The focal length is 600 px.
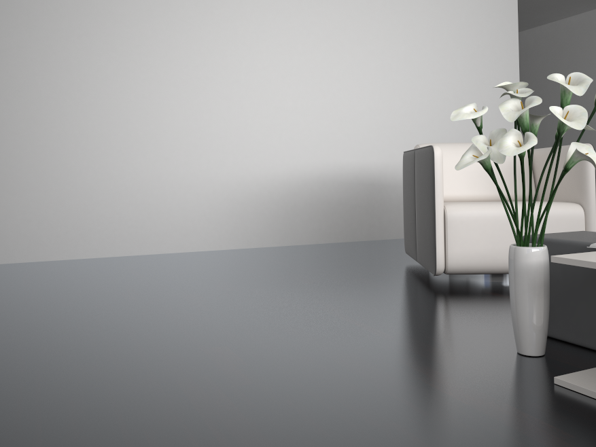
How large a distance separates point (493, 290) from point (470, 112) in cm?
126

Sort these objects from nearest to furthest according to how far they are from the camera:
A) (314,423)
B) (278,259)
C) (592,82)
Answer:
(314,423), (278,259), (592,82)

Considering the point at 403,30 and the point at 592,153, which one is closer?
the point at 592,153

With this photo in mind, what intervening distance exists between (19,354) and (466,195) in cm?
235

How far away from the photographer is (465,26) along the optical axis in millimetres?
5044

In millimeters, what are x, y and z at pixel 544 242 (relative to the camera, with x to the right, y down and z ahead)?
(786, 59, 1921)

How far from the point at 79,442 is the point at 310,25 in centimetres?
379

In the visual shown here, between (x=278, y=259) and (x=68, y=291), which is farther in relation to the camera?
(x=278, y=259)

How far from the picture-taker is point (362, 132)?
185 inches

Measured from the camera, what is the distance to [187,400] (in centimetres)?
146

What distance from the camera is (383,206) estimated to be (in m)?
4.82

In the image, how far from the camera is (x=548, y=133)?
22.4 feet

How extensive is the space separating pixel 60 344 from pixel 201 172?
237cm

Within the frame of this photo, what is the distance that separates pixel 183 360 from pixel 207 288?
1101 millimetres

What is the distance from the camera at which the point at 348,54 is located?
461 centimetres

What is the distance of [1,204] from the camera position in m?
3.72

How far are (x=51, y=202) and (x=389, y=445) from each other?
320 cm

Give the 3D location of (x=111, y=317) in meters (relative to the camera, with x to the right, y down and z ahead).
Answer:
(-0.70, 0.35, 2.30)

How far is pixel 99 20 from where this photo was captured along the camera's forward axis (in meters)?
3.85

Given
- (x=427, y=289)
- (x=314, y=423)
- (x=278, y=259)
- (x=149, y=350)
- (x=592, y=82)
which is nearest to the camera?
(x=314, y=423)

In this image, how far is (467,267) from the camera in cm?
278

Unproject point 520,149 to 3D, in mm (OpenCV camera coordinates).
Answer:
(549, -183, 1456)

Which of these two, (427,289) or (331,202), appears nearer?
(427,289)
